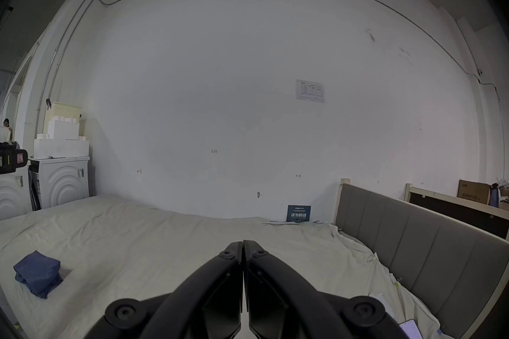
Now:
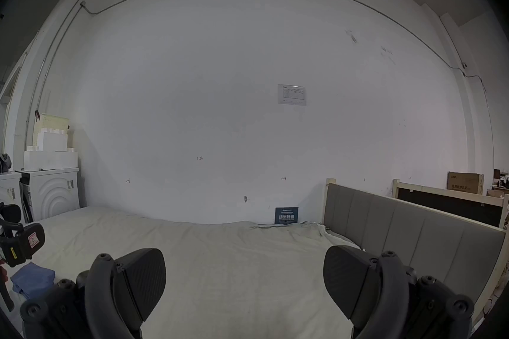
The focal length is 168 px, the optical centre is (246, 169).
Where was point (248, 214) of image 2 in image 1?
[260, 210]
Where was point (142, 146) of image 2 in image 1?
[156, 137]
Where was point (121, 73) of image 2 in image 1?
[136, 64]
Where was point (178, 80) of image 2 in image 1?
[194, 72]
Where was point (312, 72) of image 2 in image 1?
[331, 69]
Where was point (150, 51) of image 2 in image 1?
[166, 42]
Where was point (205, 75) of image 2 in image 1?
[222, 68]
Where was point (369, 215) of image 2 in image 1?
[383, 218]
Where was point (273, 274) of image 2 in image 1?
hidden
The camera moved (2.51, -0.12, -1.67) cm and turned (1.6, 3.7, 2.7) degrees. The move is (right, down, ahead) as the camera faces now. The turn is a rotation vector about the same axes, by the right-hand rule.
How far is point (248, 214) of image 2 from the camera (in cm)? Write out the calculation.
In image 1: (260, 210)
Lens distortion: small
With the camera's turn undone = (260, 210) rotated by (-1.6, -3.7, -2.7) degrees = (251, 214)
Disparity in x = 251 - 248 = 3 px, too small to triangulate
Depth by eye ~ 119.6 cm
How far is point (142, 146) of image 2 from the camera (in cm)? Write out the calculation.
In image 1: (156, 137)
Lens distortion: too large to triangulate
Depth by eye ~ 116.3 cm
